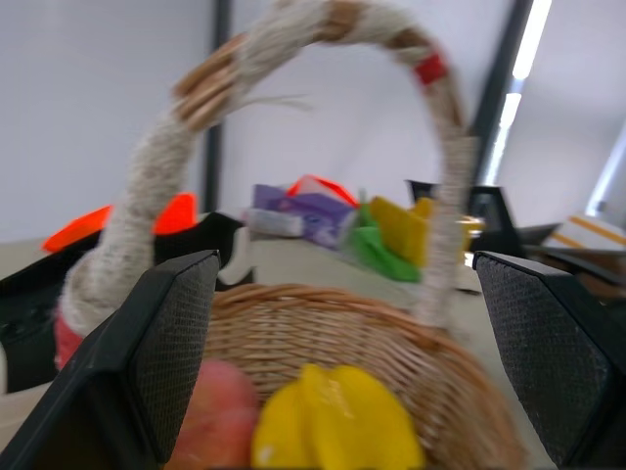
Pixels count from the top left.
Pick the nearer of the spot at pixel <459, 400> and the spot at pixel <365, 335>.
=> The spot at pixel <459, 400>
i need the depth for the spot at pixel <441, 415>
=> About 8.4 inches
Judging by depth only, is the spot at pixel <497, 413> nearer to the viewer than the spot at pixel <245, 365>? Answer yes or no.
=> Yes
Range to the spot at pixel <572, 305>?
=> About 2.7 inches
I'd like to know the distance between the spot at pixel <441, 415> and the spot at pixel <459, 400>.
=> About 0.7 inches
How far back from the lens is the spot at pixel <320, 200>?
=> About 24.7 inches
